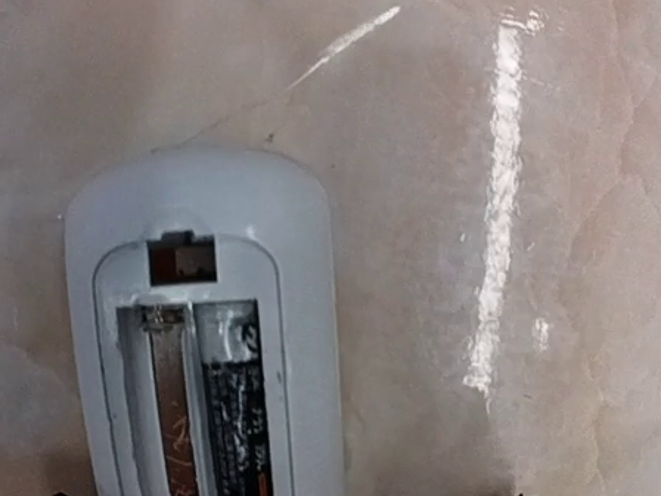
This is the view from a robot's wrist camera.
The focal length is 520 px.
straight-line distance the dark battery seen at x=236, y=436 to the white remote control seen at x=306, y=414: 1.1 cm
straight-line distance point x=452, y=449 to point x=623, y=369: 4.3 cm
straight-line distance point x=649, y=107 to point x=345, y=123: 7.1 cm
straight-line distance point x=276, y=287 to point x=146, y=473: 3.8 cm
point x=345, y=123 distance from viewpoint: 9.6 cm
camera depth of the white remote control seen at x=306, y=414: 7.8 cm
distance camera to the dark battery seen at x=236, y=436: 7.7 cm
